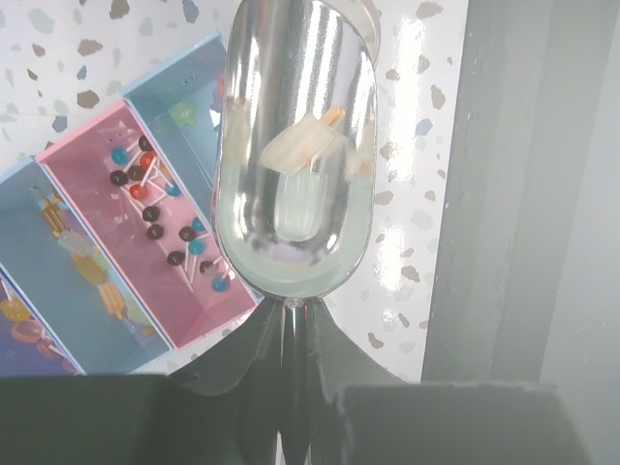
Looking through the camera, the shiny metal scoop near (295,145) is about 0.122 m away.
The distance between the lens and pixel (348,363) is 0.083 m.
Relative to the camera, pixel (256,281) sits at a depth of 0.123 m.
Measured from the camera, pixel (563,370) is 0.355 m away.
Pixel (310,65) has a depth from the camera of 0.123 m.
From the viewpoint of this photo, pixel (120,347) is 0.323 m away.
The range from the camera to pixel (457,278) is 0.340 m.
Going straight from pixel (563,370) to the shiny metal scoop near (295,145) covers 0.370 m.
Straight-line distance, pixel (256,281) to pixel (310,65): 0.073 m.
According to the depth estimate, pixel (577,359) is 0.353 m from the camera.
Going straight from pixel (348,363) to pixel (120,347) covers 0.305 m.
